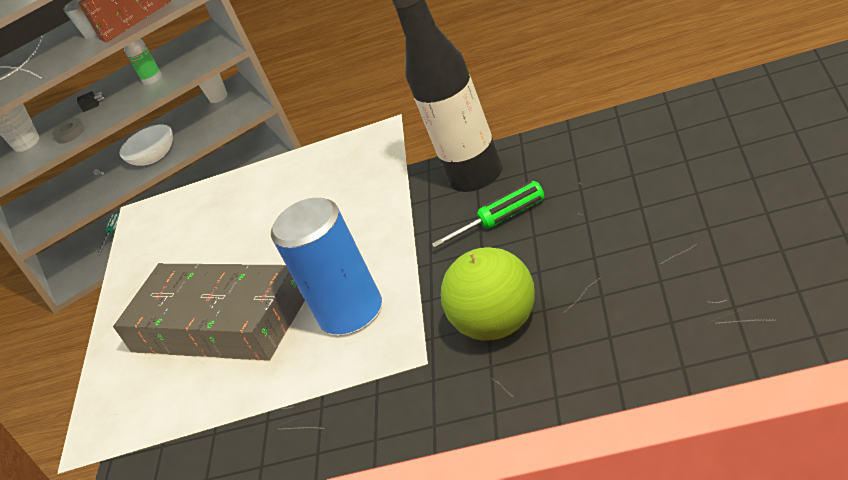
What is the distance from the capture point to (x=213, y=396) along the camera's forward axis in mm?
1060

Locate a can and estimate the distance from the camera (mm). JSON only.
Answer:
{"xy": [326, 265], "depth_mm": 1007}

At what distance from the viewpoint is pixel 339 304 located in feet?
3.394

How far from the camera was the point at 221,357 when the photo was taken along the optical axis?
3.600 ft

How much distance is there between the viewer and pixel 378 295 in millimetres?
1069

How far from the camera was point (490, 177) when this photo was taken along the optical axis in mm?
1165

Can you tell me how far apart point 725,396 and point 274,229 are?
627 millimetres

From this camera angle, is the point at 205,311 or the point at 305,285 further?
the point at 205,311

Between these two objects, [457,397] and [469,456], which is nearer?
[469,456]

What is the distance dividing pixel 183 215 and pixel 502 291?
51.7 centimetres

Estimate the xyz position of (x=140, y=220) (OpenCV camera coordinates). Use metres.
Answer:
(-0.338, -0.023, 1.344)

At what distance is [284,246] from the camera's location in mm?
996

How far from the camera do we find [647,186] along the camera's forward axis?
3.551 ft

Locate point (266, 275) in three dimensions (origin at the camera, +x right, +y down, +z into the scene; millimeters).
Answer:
(-155, 35, 1108)

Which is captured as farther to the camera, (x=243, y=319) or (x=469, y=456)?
(x=243, y=319)

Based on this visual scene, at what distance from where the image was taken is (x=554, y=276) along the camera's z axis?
1.030 meters

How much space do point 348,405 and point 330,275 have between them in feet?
0.384

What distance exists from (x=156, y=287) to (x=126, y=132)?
2193mm
